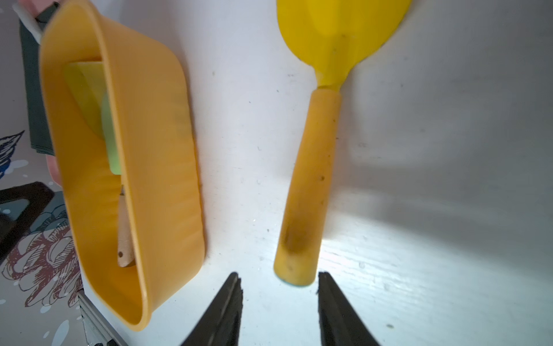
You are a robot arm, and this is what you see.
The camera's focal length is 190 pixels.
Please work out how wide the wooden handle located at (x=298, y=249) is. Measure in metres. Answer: 0.021 m
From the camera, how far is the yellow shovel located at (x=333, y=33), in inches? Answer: 4.0 in
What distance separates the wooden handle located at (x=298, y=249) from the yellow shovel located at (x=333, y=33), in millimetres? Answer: 107 mm
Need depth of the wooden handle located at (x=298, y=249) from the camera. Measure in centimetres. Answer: 10.1 cm
